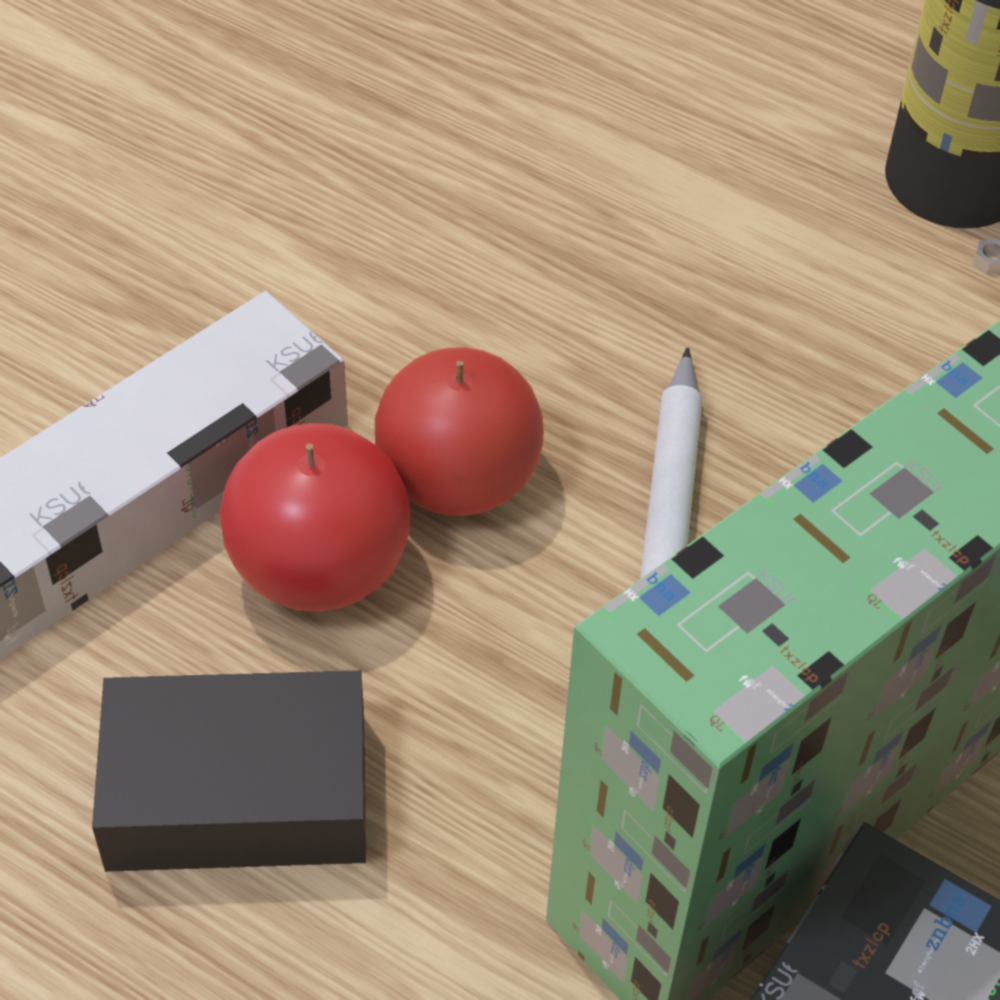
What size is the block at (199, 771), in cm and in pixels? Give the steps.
True size ≈ 8.6 cm
Edges: (96, 774), (364, 767)
Size in the image = √((364 − 96)² + (774 − 767)²) = 268 px
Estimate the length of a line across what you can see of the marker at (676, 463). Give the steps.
True size ≈ 1.6 cm
Edges: (654, 461), (695, 466)
Size in the image = √((695 − 654)² + (466 − 461)²) = 41 px
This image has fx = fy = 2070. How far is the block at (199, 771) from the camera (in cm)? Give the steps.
Distance = focal length × true size ÷ size in the image = 2070 × 8.6 ÷ 268 = 66.4 cm
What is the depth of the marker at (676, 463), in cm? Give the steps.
Distance = focal length × true size ÷ size in the image = 2070 × 1.6 ÷ 41 = 80.8 cm
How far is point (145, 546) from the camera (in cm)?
74.7
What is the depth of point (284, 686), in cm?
68.8
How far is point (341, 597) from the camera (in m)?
0.714
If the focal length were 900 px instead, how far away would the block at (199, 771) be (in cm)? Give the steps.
Distance = focal length × true size ÷ size in the image = 900 × 8.6 ÷ 268 = 28.9 cm
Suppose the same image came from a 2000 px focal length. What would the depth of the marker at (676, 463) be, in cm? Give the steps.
Distance = focal length × true size ÷ size in the image = 2000 × 1.6 ÷ 41 = 78.0 cm
